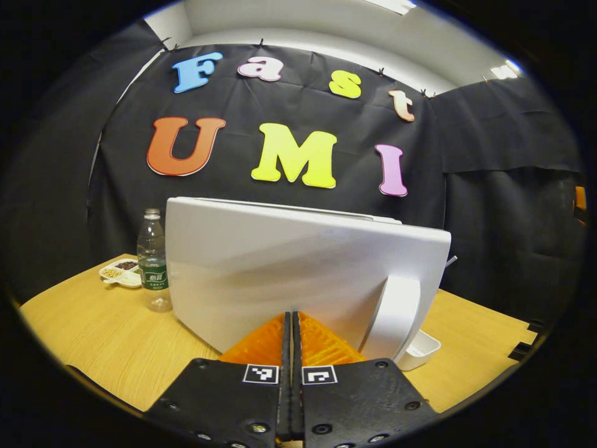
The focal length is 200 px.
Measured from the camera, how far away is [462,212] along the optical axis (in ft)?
2.69

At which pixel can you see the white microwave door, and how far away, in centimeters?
(288,261), 14.7 centimeters

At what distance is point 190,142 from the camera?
631mm

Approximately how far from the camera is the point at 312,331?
0.11 metres

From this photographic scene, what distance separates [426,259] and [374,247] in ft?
0.13

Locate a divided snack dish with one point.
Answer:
(120, 274)

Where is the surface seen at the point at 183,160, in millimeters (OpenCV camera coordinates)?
(-432, -272, 626)

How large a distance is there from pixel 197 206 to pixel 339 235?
148 millimetres

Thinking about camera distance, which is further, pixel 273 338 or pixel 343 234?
pixel 343 234

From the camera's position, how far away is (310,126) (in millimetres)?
773

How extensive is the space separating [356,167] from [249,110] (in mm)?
547

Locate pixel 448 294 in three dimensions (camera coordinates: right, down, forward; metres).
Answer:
(0.496, 0.263, 0.481)

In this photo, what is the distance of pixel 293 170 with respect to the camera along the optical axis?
2.489 ft

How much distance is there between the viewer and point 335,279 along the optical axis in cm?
13.5

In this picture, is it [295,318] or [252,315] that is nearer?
[295,318]

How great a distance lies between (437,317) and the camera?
0.36m

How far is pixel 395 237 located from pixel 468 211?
3.722 ft

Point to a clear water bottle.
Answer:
(153, 261)

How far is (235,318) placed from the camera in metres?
0.17

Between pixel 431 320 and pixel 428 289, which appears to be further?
pixel 431 320
